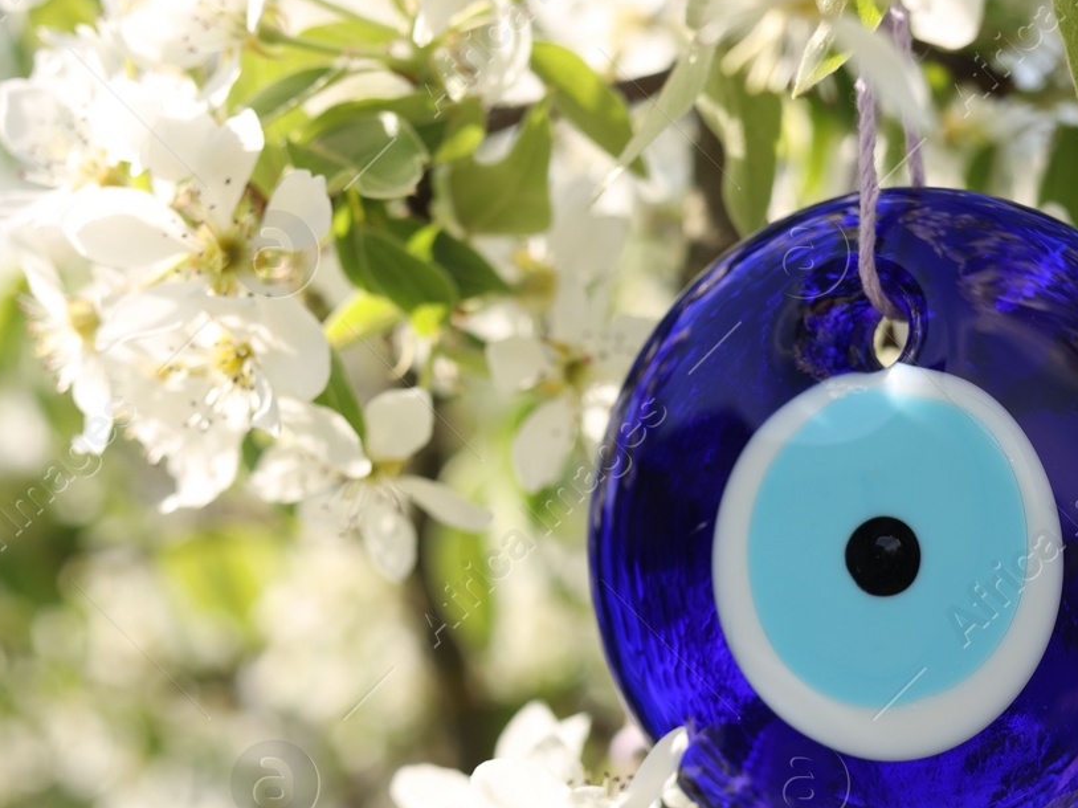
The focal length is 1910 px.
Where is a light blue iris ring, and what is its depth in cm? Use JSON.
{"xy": [948, 594], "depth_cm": 22.9}
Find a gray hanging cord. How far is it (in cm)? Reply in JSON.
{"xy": [872, 170], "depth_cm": 23.3}
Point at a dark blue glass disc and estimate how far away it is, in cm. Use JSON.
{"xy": [922, 547], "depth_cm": 22.8}
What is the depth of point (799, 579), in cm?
23.3
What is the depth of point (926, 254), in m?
0.24
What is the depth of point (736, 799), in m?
0.25
